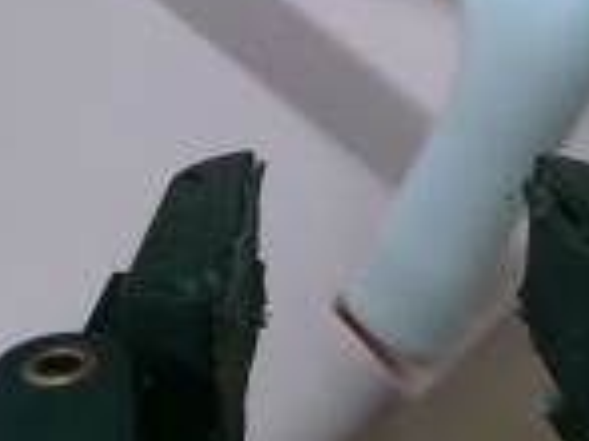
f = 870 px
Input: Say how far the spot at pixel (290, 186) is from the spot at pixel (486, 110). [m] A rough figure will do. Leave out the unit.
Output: 0.06
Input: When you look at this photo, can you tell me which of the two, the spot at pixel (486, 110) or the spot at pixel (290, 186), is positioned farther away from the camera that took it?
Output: spot at pixel (290, 186)
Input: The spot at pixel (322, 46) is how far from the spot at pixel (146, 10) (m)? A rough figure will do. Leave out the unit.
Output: 0.04
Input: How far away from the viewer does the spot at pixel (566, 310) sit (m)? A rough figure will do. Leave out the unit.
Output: 0.09
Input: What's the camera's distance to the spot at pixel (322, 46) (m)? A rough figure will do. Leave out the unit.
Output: 0.19
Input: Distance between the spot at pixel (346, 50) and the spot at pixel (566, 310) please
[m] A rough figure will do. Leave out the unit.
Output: 0.11
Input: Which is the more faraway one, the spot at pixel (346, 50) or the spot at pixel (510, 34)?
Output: spot at pixel (346, 50)
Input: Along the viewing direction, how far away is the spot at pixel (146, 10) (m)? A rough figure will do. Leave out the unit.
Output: 0.20
